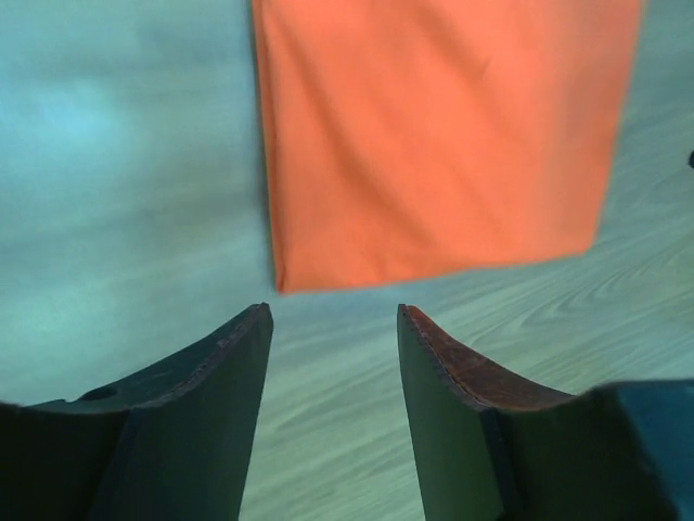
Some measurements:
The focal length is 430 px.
- The spot at column 606, row 65 vs the spot at column 592, row 239: is the first one farther from the camera? Yes or no?
- No.
- Taking the spot at column 526, row 385 as the closer one, how much farther is the spot at column 416, row 503?
- The spot at column 416, row 503 sits 0.258 metres further back.
- Compute the depth of the spot at column 642, row 328 in camera coordinates.
- About 0.382 metres.
- Guess how far the spot at column 342, row 77 is from the lens.
- Maybe 0.193 metres.
- how far away is the spot at column 544, row 81 from the camera in this shot
- It's about 0.235 metres away.
